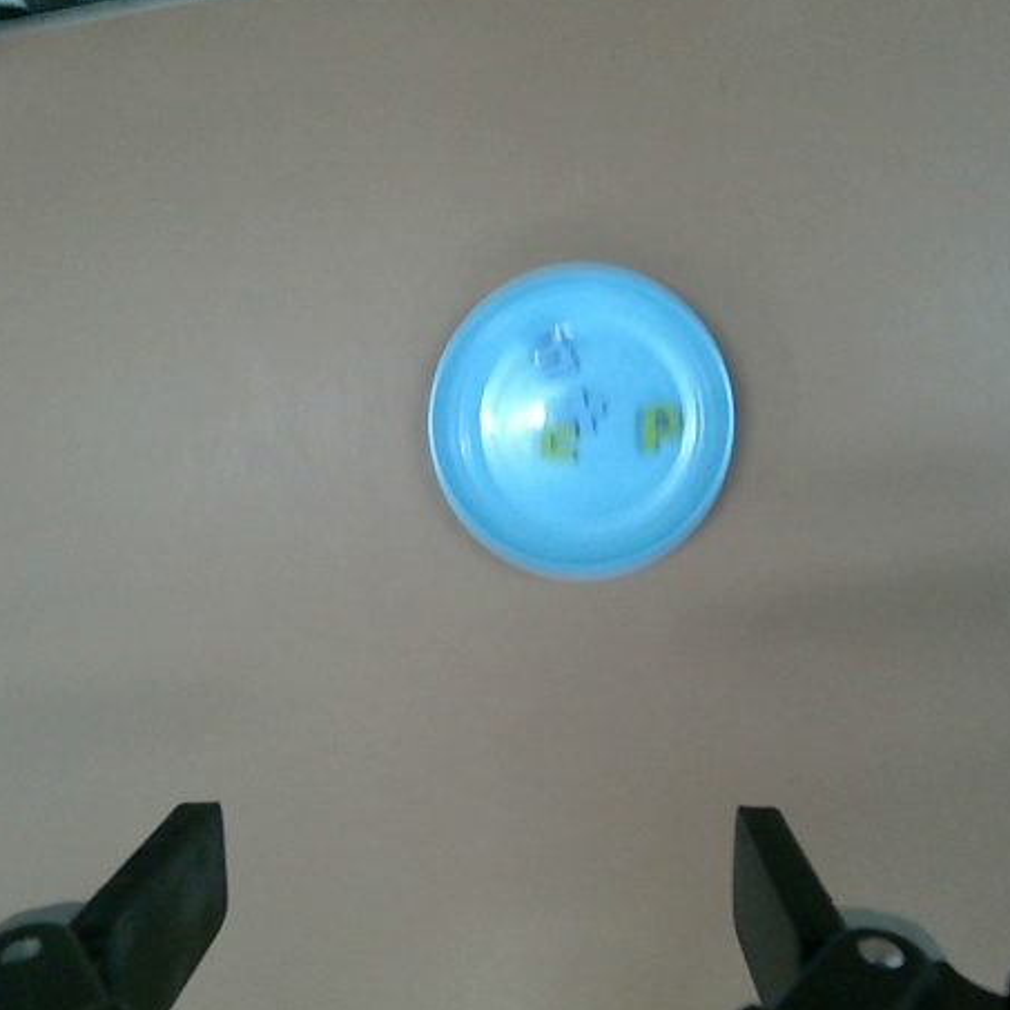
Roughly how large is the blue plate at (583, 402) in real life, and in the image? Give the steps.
Actual size ≈ 20.4 cm
Opposite edges: (580, 264), (580, 578)
Size in pixels = 578 − 264 = 314 px
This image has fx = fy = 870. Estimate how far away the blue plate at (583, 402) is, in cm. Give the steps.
Distance from the camera = focal length × actual size / size in pixels = 870 × 20.4 / 314 = 56.5 cm
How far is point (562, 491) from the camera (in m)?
0.589
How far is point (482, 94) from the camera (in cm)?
57.4
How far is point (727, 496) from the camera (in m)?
0.583
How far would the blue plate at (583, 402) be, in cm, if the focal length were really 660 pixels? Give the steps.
Distance from the camera = focal length × actual size / size in pixels = 660 × 20.4 / 314 = 42.9 cm
